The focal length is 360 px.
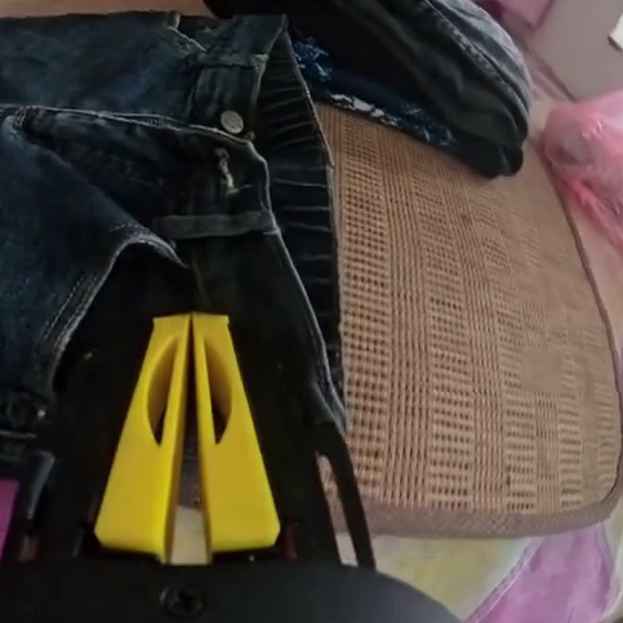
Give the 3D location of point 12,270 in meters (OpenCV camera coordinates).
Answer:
(-0.196, -0.030, 0.189)

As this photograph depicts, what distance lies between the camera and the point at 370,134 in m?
0.44

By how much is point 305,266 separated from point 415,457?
16.6cm

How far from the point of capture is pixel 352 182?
1.263 ft

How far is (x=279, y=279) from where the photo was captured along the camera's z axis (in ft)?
0.76

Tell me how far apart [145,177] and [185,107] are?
0.12m

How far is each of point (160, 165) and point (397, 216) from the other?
0.796 feet

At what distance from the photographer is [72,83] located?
292 millimetres

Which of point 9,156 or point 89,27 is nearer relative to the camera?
point 9,156

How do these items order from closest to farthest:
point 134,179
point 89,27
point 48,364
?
point 48,364
point 134,179
point 89,27

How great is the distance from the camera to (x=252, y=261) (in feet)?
0.78

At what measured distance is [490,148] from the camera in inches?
18.09

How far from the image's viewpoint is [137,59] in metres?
0.32

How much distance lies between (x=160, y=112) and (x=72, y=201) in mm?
152

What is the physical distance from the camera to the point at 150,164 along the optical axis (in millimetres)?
255

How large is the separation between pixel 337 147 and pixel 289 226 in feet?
0.61

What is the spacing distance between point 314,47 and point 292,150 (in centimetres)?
22.8

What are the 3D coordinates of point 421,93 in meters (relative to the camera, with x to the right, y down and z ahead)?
(0.158, -0.276, 0.436)

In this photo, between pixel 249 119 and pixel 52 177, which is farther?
pixel 249 119

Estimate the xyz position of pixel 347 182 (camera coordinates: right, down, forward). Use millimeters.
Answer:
(42, -133, 382)

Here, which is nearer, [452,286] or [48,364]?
[48,364]

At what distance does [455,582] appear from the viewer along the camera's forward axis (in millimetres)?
252

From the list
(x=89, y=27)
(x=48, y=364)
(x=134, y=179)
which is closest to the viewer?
(x=48, y=364)
